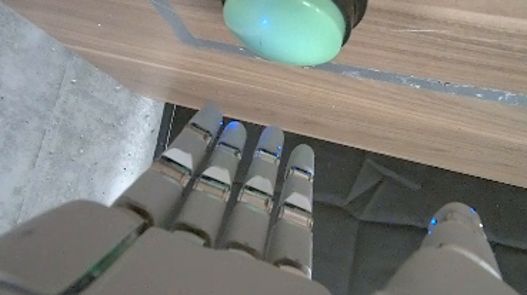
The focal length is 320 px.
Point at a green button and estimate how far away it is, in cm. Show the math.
Position in the image: (282, 16)
Edges: (224, 4), (343, 34)
Size in the image = √((343 − 224)² + (34 − 4)²) = 123 px
True size ≈ 6.4 cm
Depth = focal length × true size ÷ size in the image = 320 × 6.4 ÷ 123 = 16.7 cm
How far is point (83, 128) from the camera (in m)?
0.501
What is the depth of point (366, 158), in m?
0.521
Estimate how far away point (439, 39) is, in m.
0.192
